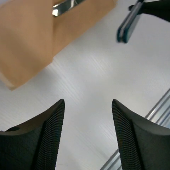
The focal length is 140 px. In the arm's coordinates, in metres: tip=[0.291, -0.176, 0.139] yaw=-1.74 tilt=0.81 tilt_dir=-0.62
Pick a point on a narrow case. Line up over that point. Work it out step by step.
Narrow case: pixel (23, 42)
Going straight down, the gripper lands at: (60, 85)
Offset right in the image ≈ -0.058 m
Offset up in the image ≈ 0.071 m
Image right, in the arm's axes = (cos(yaw), sin(yaw)) = (cos(-1.74), sin(-1.74)) = (-0.168, -0.986)
Image up, in the arm's axes = (-sin(yaw), cos(yaw)) = (0.986, -0.168)
Move = offset right * image right + offset up * image up = -0.058 * (-0.168, -0.986) + 0.071 * (0.986, -0.168) = (0.080, 0.045) m
New position = tip + move = (0.291, -0.176) + (0.080, 0.045) = (0.371, -0.131) m
Distance to move = sqrt(0.080^2 + 0.045^2) = 0.092 m
Lined up to begin with (within 0.02 m)? 0.092 >= 0.02, so no
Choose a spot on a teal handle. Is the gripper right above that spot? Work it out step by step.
Teal handle: pixel (127, 26)
Going straight down, the gripper lands at: (60, 85)
Offset right in the image ≈ 0.031 m
Offset up in the image ≈ 0.076 m
Image right, in the arm's axes = (cos(yaw), sin(yaw)) = (cos(-1.74), sin(-1.74)) = (-0.168, -0.986)
Image up, in the arm's axes = (-sin(yaw), cos(yaw)) = (0.986, -0.168)
Move = offset right * image right + offset up * image up = 0.031 * (-0.168, -0.986) + 0.076 * (0.986, -0.168) = (0.070, -0.043) m
New position = tip + move = (0.291, -0.176) + (0.070, -0.043) = (0.361, -0.219) m
Distance to move = sqrt(0.070^2 + (-0.043)^2) = 0.082 m
Lined up (within 0.02 m)? 0.082 >= 0.02, so no
